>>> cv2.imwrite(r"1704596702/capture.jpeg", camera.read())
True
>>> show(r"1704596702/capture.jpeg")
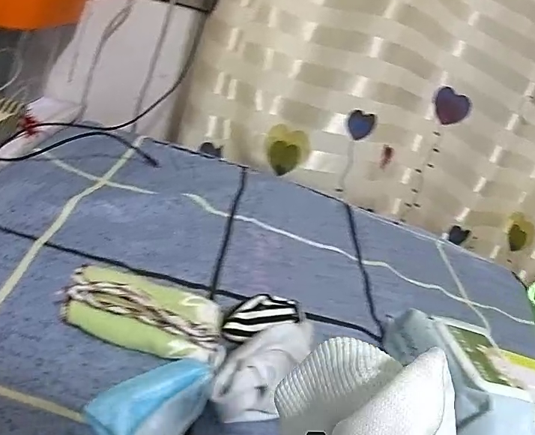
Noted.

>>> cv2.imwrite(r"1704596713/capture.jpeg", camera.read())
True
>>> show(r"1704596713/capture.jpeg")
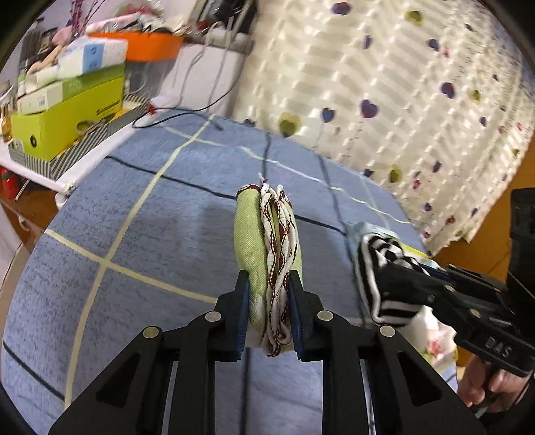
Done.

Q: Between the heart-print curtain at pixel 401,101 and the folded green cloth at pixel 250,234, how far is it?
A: approximately 680 mm
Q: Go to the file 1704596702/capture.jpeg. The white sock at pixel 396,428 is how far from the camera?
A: approximately 92 mm
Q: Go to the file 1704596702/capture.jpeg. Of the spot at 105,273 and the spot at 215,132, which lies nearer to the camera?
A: the spot at 105,273
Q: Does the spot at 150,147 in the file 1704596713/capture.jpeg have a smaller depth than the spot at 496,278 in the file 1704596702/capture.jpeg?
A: yes
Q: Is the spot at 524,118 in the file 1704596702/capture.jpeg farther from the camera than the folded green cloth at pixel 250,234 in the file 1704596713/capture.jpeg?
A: yes
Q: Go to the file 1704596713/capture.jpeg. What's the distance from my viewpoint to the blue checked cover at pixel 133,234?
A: approximately 201 mm
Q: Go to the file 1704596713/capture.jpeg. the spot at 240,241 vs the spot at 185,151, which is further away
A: the spot at 185,151
